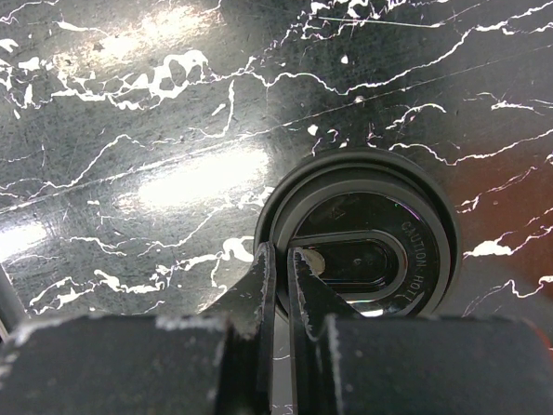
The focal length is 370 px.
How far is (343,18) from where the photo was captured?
228 millimetres

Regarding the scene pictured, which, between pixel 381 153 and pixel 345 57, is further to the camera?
pixel 345 57

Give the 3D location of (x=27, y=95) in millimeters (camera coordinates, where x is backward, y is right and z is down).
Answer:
(-251, -171, -77)

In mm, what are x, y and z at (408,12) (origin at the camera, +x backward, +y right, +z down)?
(-225, 83, -123)

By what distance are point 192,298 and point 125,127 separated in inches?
5.28

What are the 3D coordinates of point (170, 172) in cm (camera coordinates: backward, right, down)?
(-25.9, -7.5, -2.5)

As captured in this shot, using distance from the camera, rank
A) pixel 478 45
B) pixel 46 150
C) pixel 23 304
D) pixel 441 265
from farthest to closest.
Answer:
pixel 23 304, pixel 46 150, pixel 478 45, pixel 441 265

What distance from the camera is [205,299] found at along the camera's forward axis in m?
0.281

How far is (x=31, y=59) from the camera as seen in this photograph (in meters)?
0.245

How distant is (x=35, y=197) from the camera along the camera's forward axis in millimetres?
269

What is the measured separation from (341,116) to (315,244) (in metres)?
0.129

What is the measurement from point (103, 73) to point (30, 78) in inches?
2.03

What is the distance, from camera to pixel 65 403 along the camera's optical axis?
0.099 feet

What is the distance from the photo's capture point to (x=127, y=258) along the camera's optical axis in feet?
0.907

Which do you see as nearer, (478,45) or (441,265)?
(441,265)

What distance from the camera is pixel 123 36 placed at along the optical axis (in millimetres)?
239

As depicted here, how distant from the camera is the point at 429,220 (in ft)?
0.448

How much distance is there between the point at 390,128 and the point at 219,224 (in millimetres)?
137

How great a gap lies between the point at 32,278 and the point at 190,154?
0.531ft

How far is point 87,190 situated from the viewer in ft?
0.870

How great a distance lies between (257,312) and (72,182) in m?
0.233

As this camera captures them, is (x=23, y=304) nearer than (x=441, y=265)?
No

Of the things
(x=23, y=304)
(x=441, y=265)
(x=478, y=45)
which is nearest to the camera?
(x=441, y=265)
